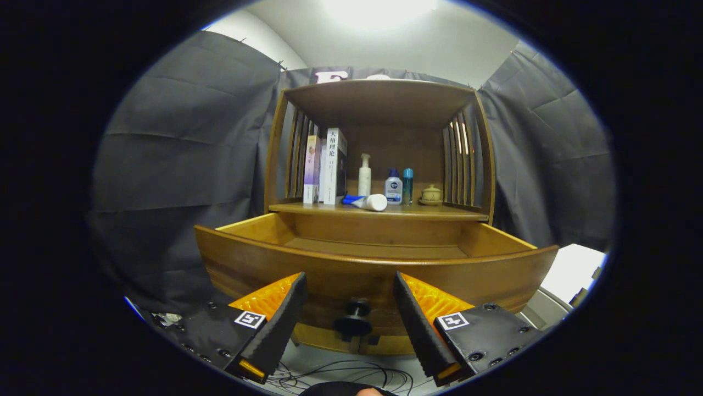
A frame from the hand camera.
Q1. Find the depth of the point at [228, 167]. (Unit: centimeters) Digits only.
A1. 78

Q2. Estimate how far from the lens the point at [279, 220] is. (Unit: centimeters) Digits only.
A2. 43

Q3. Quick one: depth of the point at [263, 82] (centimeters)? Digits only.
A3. 91

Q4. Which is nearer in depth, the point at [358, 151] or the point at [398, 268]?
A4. point at [398, 268]

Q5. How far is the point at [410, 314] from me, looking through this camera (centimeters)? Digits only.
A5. 9

